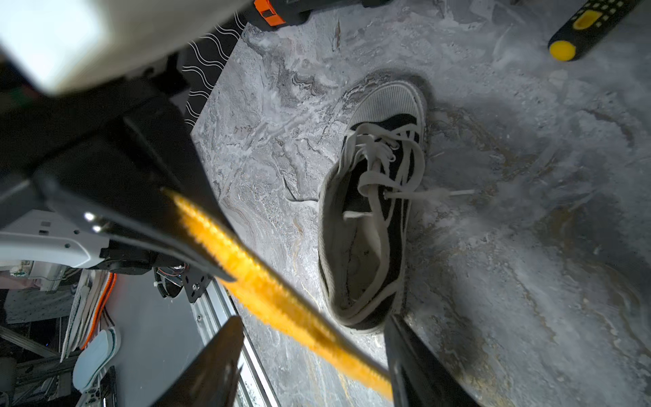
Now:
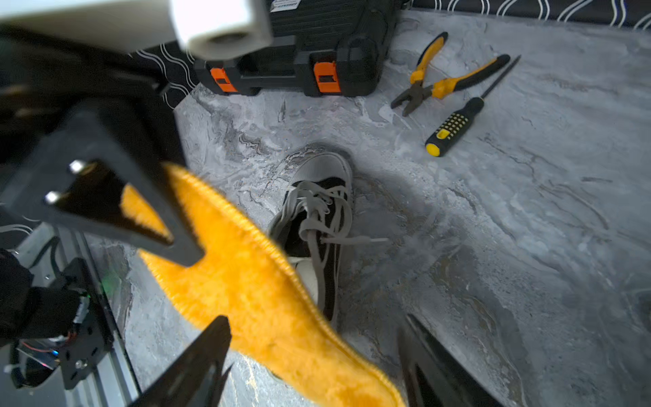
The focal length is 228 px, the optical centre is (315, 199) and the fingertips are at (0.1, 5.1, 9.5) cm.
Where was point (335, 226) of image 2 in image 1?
[402, 176]
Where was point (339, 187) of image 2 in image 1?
[408, 126]
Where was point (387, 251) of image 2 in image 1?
[472, 202]
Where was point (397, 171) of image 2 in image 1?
[494, 93]
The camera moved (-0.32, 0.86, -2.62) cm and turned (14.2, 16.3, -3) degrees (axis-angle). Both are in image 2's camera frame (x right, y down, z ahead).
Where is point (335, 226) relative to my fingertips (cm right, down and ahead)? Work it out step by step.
Same point in image 1: (402, 176)
Lens distortion: small, but non-square pixels can throw off triangulation
Depth by eye ~ 24.1 cm
Right of the camera ~ 2.1 cm
Down from the camera ~ 2.7 cm
From the fingertips = (right, down, depth) - fingertips = (2.1, 2.7, 24.1) - (0.1, 5.1, 9.5) = (2.0, -2.4, 14.6) cm
Between the fingers? no
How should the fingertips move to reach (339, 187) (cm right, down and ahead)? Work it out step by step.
Same point in image 1: (408, 126)
Lens distortion: small
Corrected for the turn = (408, 126) rotated by (-14.2, -16.3, 3) degrees = (338, 191)
Disparity in y = 191 - 187 = 4 px, too small to triangulate
Depth by eye ~ 27.0 cm
Right of the camera = (x - centre x) * depth / focal length = (339 - 315) * 27.0 / 228 = 2.8 cm
Down from the camera = (y - centre y) * depth / focal length = (187 - 199) * 27.0 / 228 = -1.4 cm
From the fingertips = (right, down, depth) - fingertips = (2.8, -1.4, 27.0) - (0.1, 5.1, 9.5) = (2.7, -6.5, 17.5) cm
Between the fingers? no
